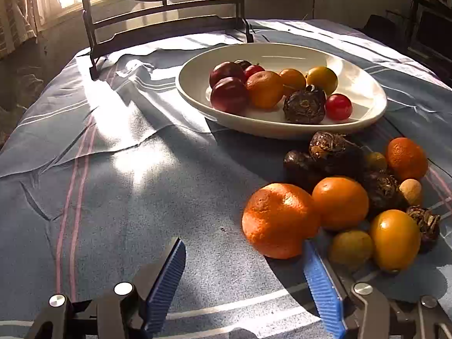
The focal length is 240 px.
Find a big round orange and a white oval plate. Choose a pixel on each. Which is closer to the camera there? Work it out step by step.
Big round orange: at (279, 216), depth ≈ 12.3 cm
White oval plate: at (367, 97), depth ≈ 26.1 cm
Depths: 12.3 < 26.1
Closer: big round orange
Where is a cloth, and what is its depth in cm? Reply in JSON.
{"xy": [111, 165], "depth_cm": 19.9}
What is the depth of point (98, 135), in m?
0.232
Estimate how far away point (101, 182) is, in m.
0.185
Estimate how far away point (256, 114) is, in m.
0.241
